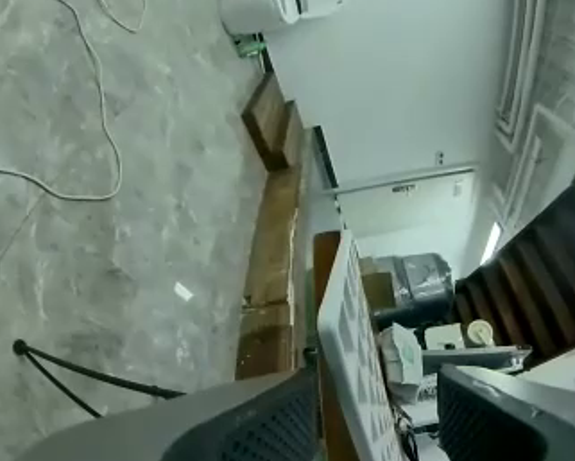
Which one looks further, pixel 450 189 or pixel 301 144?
pixel 450 189

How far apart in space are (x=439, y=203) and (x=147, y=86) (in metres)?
3.784

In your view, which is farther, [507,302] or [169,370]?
[507,302]

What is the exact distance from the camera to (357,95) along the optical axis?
8.594 feet

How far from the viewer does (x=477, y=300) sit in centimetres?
251.2

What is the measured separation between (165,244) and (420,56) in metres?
2.709

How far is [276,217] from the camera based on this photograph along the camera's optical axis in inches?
72.71

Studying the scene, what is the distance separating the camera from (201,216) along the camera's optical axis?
52.49 inches

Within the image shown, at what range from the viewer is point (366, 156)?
3165 millimetres

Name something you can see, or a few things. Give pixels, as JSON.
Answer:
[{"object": "shelf", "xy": [357, 357]}]

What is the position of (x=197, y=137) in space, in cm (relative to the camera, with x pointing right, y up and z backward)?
(-47.1, 47.0, -140.5)

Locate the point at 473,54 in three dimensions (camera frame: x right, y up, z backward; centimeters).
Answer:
(175.0, 186.9, -204.1)

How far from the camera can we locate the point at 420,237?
4124 millimetres

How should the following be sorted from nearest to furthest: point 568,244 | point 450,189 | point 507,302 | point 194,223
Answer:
1. point 194,223
2. point 568,244
3. point 507,302
4. point 450,189

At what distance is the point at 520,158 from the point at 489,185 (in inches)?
39.95

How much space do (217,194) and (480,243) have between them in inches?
176.35

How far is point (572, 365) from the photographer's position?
741 millimetres

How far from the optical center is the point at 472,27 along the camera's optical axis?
1859 mm
